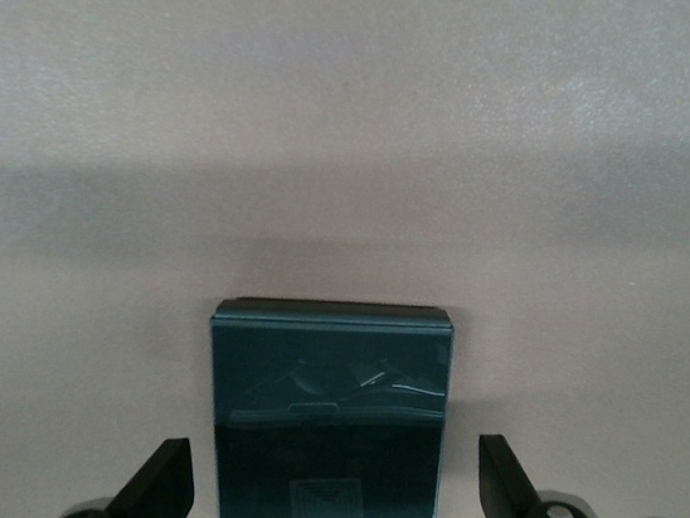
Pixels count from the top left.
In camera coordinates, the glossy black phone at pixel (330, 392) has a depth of 5.5 inches.
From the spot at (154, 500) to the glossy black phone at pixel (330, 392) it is 2.1 inches.
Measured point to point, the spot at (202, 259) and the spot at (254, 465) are 2.5 inches apart.
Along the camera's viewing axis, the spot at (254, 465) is 5.7 inches out.
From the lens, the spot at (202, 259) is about 5.9 inches away.
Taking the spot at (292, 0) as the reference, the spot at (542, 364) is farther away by 0.8 inches.
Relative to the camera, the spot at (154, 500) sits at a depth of 4.9 inches.
